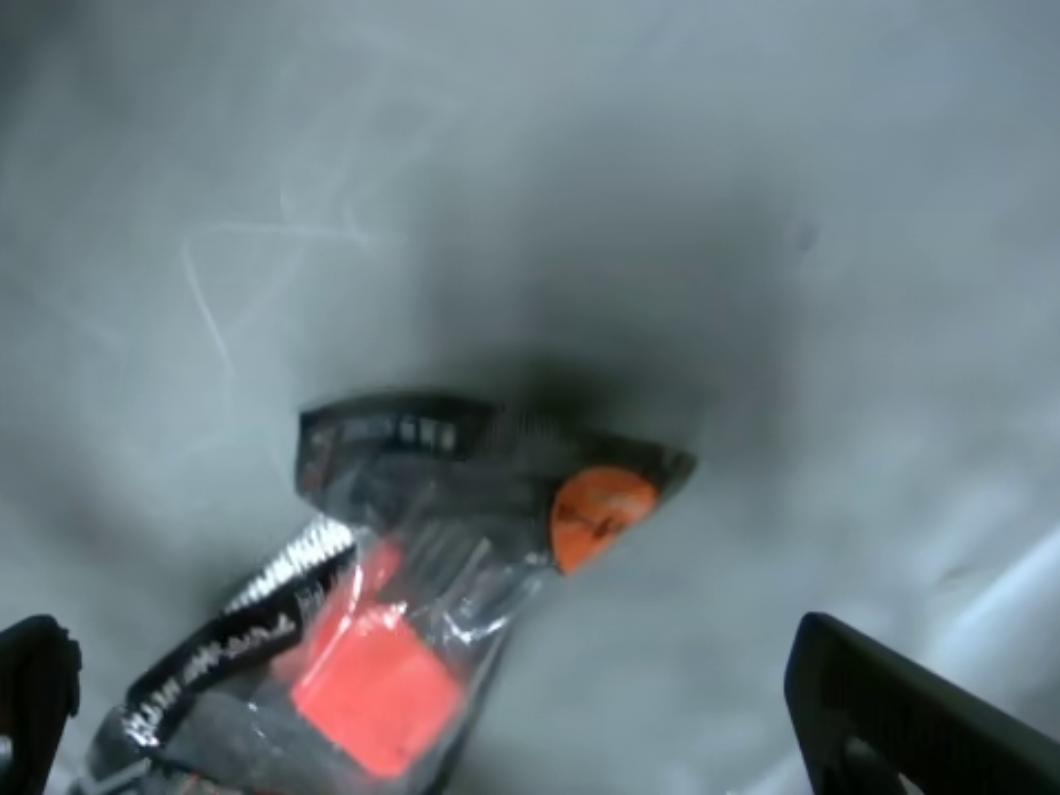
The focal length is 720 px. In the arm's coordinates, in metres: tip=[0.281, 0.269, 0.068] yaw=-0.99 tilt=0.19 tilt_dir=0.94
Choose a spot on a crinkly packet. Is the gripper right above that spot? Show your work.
Crinkly packet: at (385, 579)
Going straight down, the gripper lands at: (435, 561)
Offset right in the image ≈ -0.008 m
Offset up in the image ≈ -0.003 m
Image right, in the arm's axes = (cos(yaw), sin(yaw)) = (cos(-0.99), sin(-0.99)) = (0.549, -0.836)
Image up, in the arm's axes = (-sin(yaw), cos(yaw)) = (0.836, 0.549)
Move = offset right × image right + offset up × image up = -0.008 × (0.549, -0.836) + (-0.003) × (0.836, 0.549) = (-0.007, 0.005) m
New position = tip + move = (0.281, 0.269) + (-0.007, 0.005) = (0.274, 0.274) m
Length of the move = √((-0.007)² + 0.005²) = 0.009 m
Lined up (within 0.02 m)? 0.009 < 0.02, so yes
